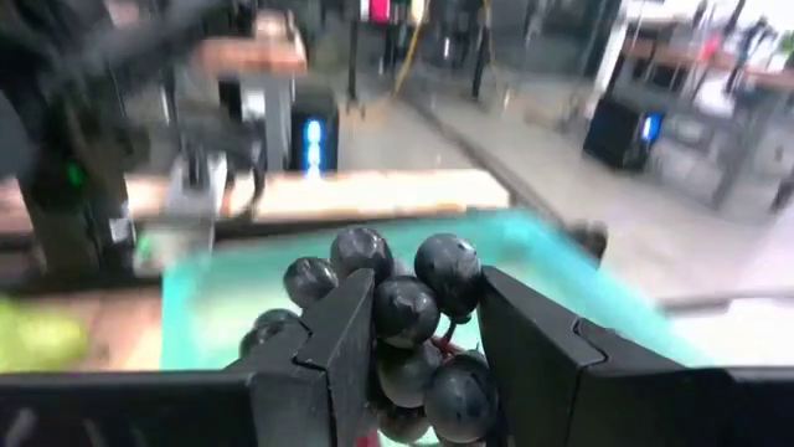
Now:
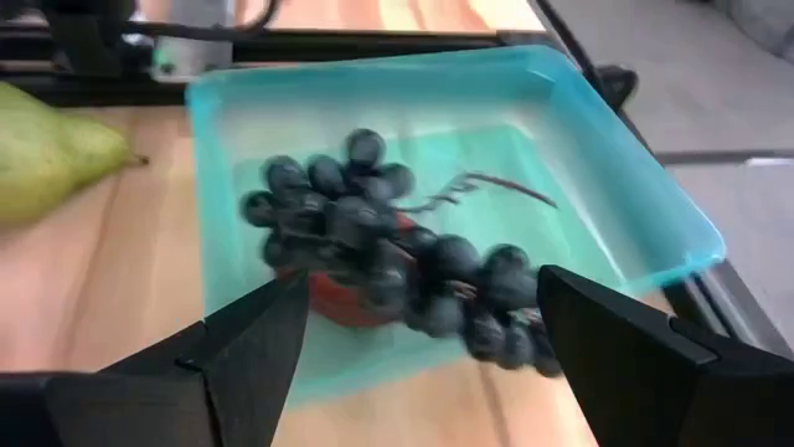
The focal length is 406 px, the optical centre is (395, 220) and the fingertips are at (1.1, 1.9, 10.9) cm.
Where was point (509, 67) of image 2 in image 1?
[484, 237]
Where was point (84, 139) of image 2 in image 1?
[37, 334]
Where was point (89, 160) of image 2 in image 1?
[36, 356]
